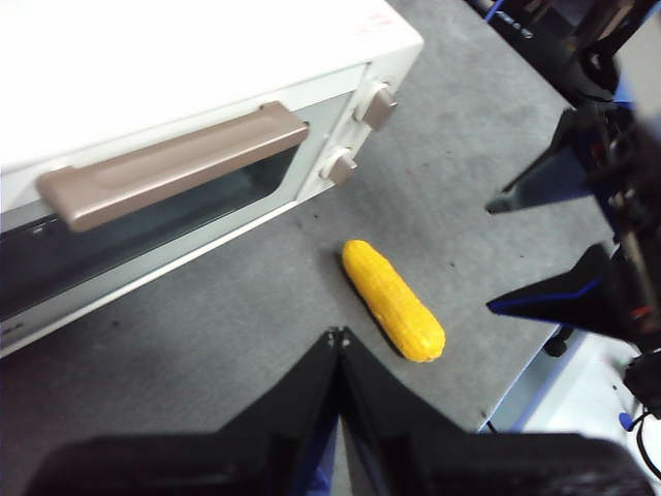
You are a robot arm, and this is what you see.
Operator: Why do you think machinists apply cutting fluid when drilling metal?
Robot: Cutting fluid cools and lubricates the drill bit, which helps it cut cleanly and last longer.
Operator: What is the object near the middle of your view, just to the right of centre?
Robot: It is a yellow, elongated object that looks like a toy ear of corn.
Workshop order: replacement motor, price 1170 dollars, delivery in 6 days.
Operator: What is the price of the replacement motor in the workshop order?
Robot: The replacement motor costs 1170 dollars.
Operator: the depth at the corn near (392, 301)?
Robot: 427 mm.
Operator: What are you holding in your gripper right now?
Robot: Nothing
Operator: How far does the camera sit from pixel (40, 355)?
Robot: 329 mm.
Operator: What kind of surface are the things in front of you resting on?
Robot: A dark grey, flat surface
